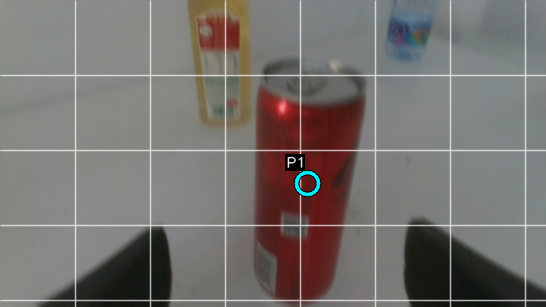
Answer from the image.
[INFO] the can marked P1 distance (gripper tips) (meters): 0.080
